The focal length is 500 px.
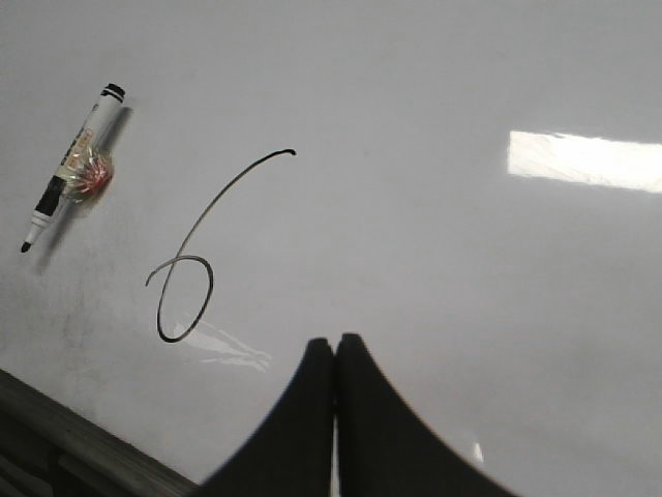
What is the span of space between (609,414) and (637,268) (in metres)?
0.064

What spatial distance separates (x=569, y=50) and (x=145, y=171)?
291 mm

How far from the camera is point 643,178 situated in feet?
0.778

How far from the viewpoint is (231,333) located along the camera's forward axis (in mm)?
300

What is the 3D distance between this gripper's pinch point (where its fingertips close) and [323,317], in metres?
0.163

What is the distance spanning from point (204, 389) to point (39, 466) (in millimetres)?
155

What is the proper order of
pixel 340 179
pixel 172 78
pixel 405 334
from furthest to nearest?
pixel 172 78, pixel 340 179, pixel 405 334

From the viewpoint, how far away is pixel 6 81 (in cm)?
51.1

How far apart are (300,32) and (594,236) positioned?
24.1 centimetres

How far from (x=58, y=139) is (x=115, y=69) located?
0.077 m

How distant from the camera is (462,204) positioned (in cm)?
26.9

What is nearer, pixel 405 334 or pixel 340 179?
pixel 405 334

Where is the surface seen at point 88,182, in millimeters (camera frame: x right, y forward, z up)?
(-184, 381, 41)

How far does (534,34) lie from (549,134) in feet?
0.209

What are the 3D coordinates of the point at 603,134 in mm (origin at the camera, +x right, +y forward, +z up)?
(132, 251, 51)

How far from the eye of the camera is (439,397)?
24.2 centimetres

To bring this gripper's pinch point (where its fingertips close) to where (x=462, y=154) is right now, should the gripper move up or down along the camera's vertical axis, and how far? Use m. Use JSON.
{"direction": "up", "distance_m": 0.077}

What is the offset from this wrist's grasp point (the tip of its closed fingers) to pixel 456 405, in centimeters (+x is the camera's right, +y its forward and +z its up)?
(5.6, 12.1, -4.6)

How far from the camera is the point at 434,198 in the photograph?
0.276 meters

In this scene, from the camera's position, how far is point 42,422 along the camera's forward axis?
33.1 cm

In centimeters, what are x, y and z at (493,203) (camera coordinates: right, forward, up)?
(8.2, 26.2, 1.8)

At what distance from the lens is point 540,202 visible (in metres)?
0.252

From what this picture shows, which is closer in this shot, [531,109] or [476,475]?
[476,475]

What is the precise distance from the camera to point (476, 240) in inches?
10.19

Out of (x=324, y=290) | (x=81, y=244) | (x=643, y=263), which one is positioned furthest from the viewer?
(x=81, y=244)

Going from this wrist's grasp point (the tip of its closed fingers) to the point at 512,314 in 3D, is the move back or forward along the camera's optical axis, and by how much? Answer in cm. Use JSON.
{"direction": "forward", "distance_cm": 12.3}

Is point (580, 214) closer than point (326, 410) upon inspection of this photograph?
No
